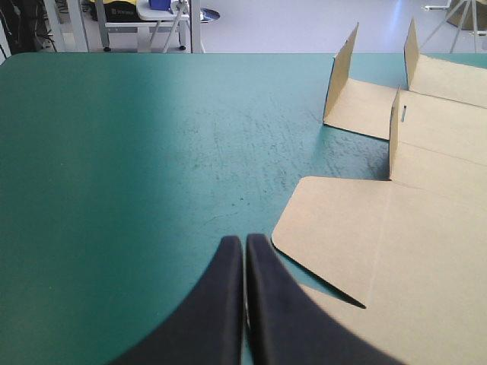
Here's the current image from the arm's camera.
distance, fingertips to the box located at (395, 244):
11.7 inches
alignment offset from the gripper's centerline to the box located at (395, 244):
right: 6.0 inches, down: 5.3 inches
